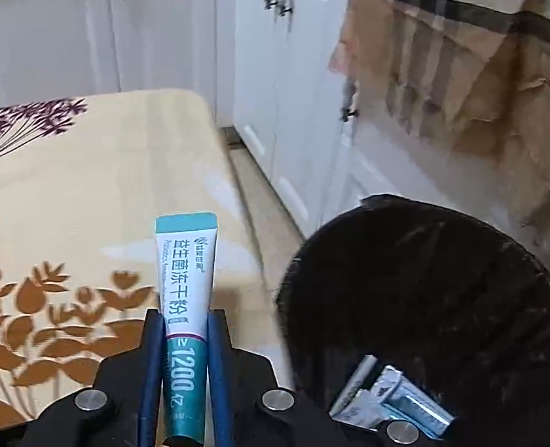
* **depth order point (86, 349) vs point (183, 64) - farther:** point (183, 64)
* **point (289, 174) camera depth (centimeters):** 98.5
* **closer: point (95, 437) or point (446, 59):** point (95, 437)
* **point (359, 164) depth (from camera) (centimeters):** 69.4
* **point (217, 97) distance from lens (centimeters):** 123.4
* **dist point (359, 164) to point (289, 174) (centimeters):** 31.3
